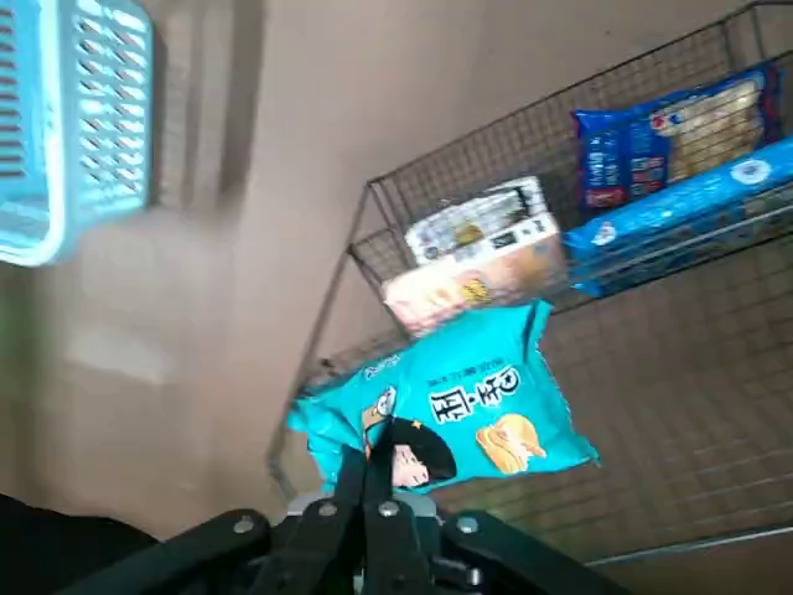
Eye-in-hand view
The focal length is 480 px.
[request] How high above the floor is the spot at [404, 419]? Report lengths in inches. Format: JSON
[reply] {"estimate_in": 18.3}
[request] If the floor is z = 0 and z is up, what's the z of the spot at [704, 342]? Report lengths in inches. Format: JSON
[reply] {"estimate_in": 0.0}
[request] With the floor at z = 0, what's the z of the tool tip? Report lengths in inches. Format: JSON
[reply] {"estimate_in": 18.4}
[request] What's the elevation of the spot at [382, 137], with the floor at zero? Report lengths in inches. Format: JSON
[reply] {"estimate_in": 0.0}
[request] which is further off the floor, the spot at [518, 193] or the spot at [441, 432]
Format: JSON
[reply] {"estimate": "spot at [441, 432]"}
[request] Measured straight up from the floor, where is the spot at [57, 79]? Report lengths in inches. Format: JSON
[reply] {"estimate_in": 7.1}
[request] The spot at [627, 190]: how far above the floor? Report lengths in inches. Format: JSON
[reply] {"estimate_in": 1.6}
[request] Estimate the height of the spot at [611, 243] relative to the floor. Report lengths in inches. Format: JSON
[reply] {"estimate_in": 8.0}
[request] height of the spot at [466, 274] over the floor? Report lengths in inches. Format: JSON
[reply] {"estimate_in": 7.8}
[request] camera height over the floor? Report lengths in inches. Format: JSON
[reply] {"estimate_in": 23.5}
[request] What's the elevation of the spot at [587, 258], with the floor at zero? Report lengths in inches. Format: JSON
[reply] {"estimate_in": 7.7}
